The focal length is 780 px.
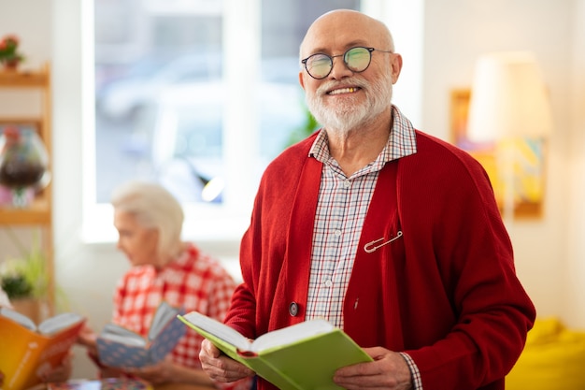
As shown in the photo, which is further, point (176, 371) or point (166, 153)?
point (166, 153)

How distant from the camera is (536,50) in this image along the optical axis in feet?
11.3

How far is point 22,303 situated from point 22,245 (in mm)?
470

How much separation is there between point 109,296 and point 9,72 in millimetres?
1046

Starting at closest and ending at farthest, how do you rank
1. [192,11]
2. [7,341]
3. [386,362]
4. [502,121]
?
1. [386,362]
2. [7,341]
3. [502,121]
4. [192,11]

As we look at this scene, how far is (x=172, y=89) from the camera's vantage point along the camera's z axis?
12.5 feet

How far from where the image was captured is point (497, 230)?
4.92 feet

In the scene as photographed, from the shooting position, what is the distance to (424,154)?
5.10 ft

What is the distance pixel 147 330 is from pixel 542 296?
6.12ft

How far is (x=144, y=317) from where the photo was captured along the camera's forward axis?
103 inches

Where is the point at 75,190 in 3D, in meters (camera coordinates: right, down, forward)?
(-0.95, -0.02, 3.40)

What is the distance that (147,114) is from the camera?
12.5ft

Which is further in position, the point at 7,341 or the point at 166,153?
the point at 166,153

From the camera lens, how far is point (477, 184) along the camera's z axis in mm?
1515

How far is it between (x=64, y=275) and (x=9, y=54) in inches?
38.4

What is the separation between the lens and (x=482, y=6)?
342 cm

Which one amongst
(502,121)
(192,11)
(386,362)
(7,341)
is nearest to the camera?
(386,362)

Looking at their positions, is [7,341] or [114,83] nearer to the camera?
[7,341]

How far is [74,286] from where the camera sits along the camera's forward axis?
3.38 m

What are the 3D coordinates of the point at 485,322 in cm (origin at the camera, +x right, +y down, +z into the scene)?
(36, 23, 143)

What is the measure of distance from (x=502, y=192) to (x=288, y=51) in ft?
4.14

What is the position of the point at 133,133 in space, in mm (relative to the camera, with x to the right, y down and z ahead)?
(-778, -301, 3787)

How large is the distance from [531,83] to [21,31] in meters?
2.12
